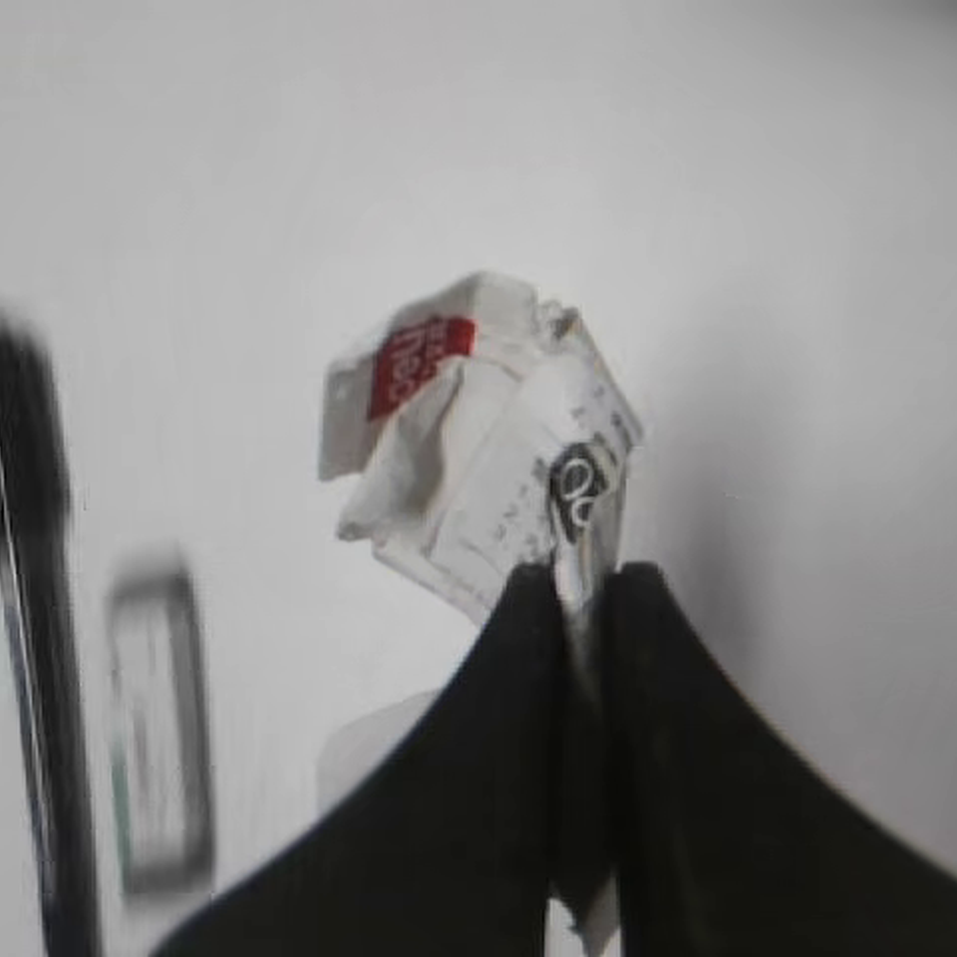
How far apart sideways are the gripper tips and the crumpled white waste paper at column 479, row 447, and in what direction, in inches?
Left: 0.6 inches

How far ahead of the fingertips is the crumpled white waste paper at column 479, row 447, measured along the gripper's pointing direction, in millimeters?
25 millimeters

